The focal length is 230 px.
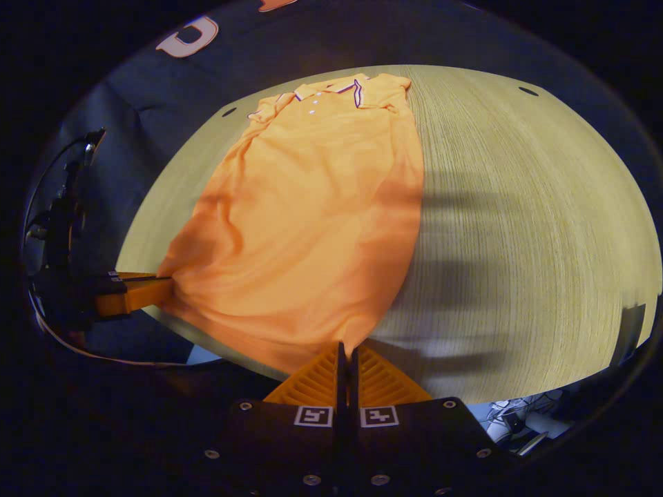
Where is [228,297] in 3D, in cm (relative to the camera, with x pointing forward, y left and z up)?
(17.7, 9.2, -4.8)

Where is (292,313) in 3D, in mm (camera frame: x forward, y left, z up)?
(156, 29, -54)

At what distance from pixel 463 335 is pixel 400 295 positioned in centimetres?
5.5

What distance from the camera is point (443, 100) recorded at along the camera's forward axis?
0.233 metres

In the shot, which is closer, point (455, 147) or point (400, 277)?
point (400, 277)

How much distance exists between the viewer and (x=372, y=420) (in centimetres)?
5.5

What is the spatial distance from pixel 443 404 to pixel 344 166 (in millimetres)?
222

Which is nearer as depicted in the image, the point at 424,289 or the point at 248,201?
the point at 424,289

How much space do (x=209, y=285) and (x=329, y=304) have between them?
124mm

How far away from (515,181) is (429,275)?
5.58 inches

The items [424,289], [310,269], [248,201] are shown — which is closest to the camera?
[424,289]

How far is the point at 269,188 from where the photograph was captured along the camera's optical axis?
222 millimetres

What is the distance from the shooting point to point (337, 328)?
0.458ft

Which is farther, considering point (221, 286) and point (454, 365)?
point (221, 286)

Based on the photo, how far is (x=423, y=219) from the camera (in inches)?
6.32

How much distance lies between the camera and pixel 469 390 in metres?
0.095

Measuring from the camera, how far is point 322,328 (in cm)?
14.2

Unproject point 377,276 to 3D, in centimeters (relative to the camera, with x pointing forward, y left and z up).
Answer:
(14.8, -3.1, -2.2)

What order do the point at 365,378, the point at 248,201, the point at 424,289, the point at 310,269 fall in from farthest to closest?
the point at 248,201 > the point at 310,269 > the point at 424,289 > the point at 365,378

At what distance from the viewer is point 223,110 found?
1.783 ft

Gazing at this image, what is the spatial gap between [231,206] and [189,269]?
9.3 cm

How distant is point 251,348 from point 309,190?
0.168 meters

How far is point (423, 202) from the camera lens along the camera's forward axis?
0.167 m
